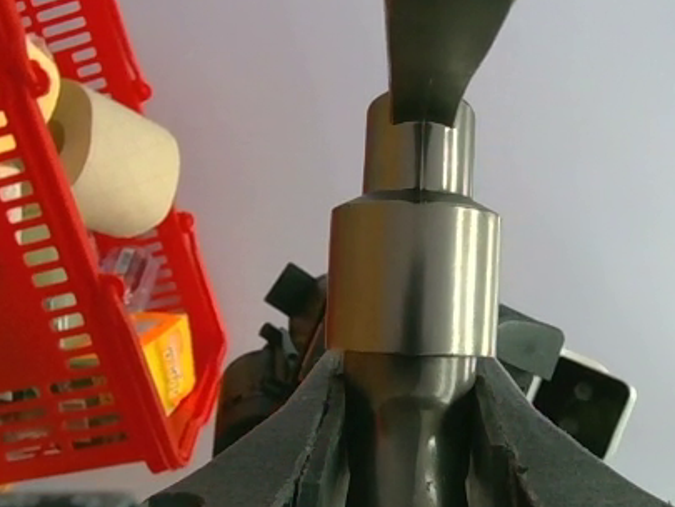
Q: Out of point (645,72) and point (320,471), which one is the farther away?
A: Point (645,72).
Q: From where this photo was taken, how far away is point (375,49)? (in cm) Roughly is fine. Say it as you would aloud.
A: Eighty-eight centimetres.
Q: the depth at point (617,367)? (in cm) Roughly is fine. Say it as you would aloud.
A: Eighty-three centimetres.
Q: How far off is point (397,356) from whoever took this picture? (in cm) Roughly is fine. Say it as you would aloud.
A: Twelve centimetres.
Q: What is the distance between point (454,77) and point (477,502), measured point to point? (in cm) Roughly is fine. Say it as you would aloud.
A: Seven centimetres.
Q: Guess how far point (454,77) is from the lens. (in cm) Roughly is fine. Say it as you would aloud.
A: Twelve centimetres.
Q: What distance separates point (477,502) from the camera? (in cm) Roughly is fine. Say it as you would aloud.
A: Eleven centimetres.
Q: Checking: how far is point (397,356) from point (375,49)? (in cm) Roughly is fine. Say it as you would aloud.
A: Eighty-one centimetres.
